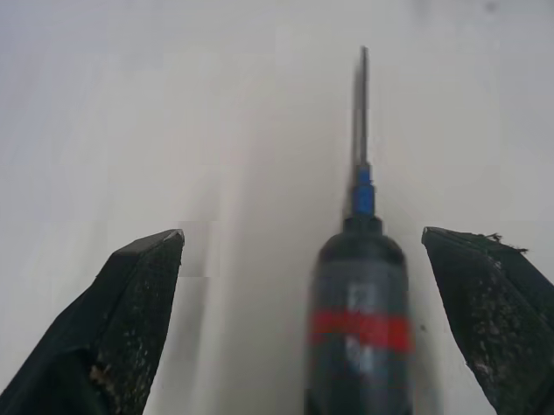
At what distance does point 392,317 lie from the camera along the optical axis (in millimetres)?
106

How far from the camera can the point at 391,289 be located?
110mm

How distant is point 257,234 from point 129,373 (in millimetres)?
90

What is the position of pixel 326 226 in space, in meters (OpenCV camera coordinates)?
(0.021, 0.008, 0.146)

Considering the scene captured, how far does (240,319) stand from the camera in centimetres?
13.7

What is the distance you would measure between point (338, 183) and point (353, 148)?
0.019m

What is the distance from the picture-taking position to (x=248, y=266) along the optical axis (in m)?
0.146

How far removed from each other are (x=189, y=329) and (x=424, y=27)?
0.644ft

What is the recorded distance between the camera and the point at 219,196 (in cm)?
16.4

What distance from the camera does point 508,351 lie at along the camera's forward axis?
0.066 meters

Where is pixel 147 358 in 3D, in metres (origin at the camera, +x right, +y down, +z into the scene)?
(-0.028, 0.032, 0.073)

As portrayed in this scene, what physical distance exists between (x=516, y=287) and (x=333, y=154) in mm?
106

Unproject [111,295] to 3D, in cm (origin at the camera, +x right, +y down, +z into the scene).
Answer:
(-3.1, 1.7, 6.4)

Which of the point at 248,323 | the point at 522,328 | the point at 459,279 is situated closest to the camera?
the point at 522,328

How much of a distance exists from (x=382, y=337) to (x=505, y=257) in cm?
4.6

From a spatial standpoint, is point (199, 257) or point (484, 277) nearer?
point (484, 277)

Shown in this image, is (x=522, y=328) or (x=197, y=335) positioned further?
(x=197, y=335)

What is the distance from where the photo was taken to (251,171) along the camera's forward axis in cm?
16.6

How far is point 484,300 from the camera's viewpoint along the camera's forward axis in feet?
0.238

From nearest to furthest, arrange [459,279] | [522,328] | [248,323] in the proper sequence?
[522,328] → [459,279] → [248,323]

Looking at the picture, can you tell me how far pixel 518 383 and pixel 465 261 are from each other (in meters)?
0.026

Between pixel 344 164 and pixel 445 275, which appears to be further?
pixel 344 164

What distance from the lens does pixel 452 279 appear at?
0.280 ft
